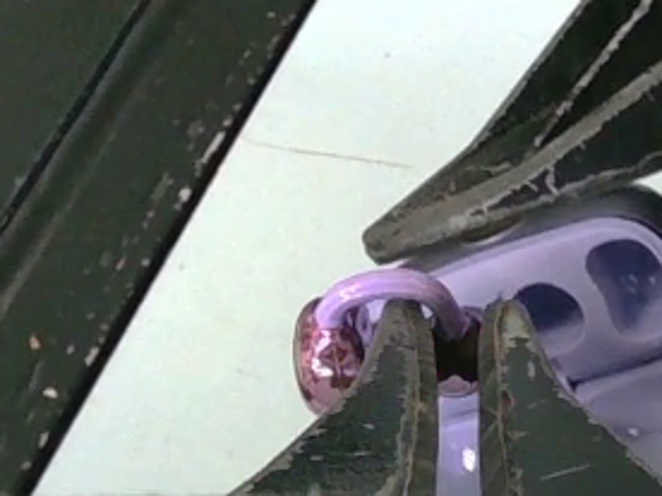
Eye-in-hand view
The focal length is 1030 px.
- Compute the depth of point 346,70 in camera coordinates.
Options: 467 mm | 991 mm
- 467 mm
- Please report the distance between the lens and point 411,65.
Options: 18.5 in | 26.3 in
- 18.5 in
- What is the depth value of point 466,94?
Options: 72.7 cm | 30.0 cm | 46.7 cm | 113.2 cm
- 46.7 cm
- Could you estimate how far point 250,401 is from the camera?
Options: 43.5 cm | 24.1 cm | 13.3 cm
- 43.5 cm
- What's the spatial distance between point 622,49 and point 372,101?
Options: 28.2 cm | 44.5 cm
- 28.2 cm
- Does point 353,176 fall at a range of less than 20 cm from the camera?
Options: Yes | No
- No
